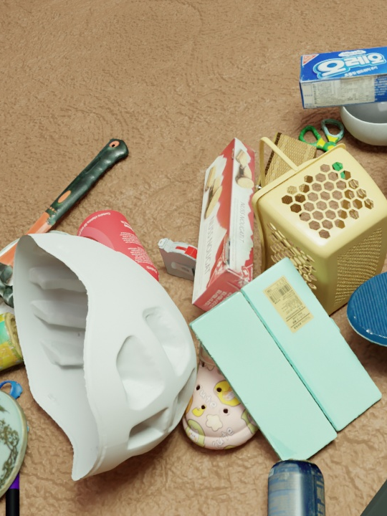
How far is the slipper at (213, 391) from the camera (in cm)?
74.1
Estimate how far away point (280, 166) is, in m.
0.870
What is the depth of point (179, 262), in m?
0.842
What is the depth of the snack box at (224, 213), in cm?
83.0
